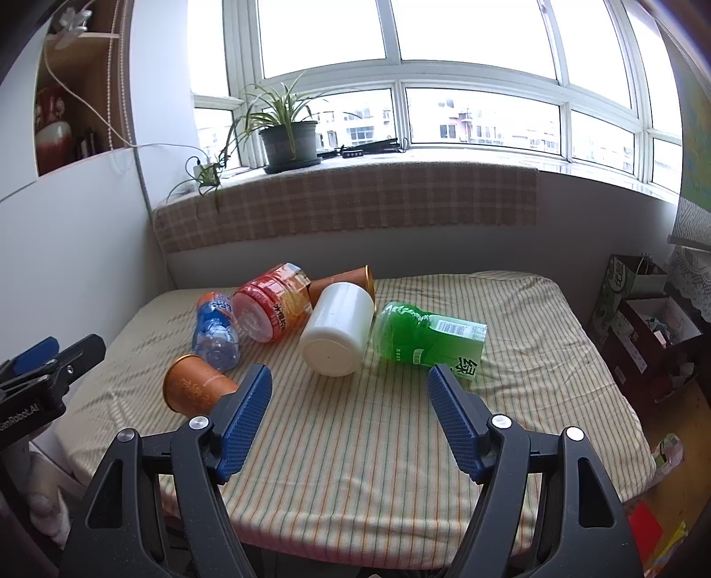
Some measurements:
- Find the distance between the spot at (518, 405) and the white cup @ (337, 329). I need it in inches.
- About 8.1 inches.
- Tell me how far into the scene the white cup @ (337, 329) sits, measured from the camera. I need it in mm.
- The camera is 271 millimeters from the white cup @ (337, 329).
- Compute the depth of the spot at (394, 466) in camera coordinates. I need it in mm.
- Looks like 202 millimeters.
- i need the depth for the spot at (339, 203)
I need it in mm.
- I'd say 522 millimeters.
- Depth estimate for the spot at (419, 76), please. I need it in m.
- Maybe 0.882 meters.
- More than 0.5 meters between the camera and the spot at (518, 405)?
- nope
